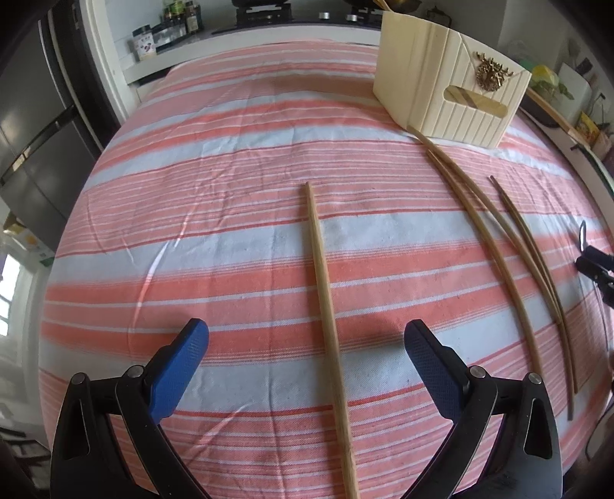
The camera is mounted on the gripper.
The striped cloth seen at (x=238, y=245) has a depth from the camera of 5.4 inches.
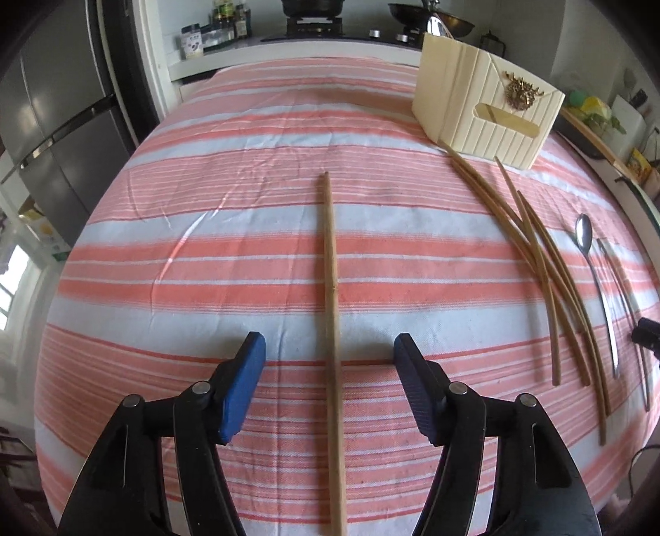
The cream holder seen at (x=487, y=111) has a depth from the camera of 7.0 inches.
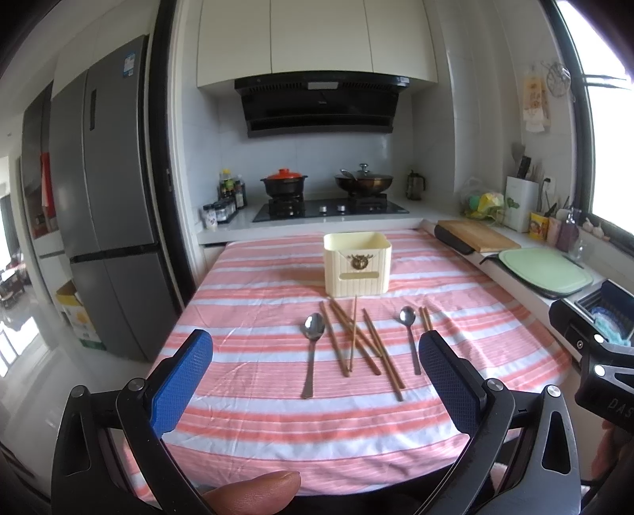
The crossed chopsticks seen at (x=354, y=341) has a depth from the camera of 16.9 inches.
